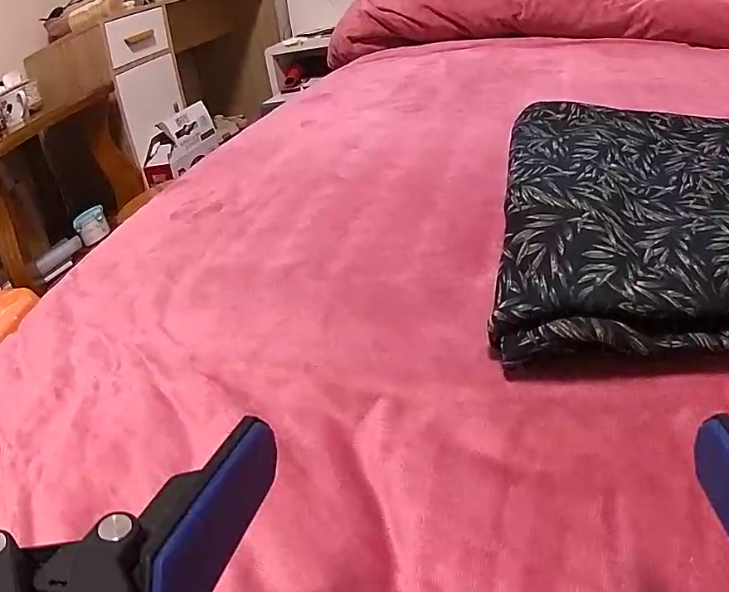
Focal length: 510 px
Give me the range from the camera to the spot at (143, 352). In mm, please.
301
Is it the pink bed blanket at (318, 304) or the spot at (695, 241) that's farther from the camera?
pink bed blanket at (318, 304)
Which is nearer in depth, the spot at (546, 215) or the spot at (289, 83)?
spot at (546, 215)
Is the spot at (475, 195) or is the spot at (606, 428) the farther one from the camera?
spot at (475, 195)
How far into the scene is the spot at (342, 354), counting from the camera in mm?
264
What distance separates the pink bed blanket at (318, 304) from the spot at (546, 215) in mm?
141
